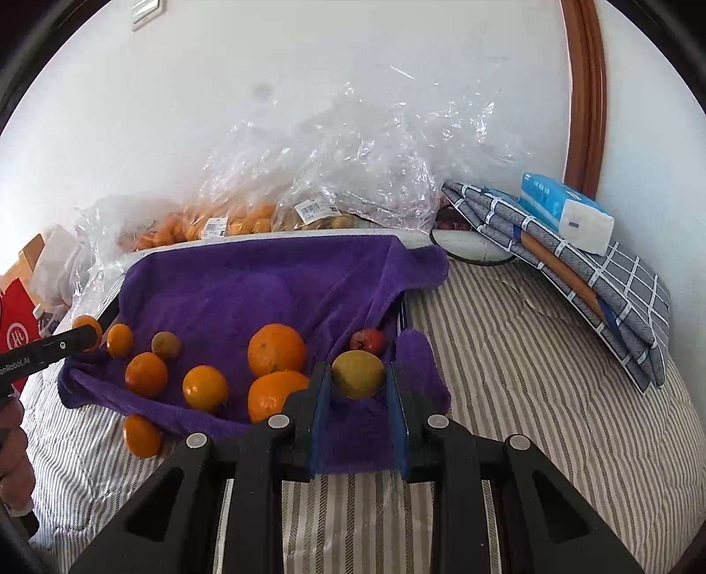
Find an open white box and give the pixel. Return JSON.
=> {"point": null}
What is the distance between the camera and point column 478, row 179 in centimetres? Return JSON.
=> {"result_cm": 24.7}
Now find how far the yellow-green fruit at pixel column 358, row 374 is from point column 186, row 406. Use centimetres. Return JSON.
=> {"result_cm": 14.6}
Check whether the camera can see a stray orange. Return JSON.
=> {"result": true}
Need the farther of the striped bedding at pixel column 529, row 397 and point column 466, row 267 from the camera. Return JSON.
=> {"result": "point column 466, row 267"}
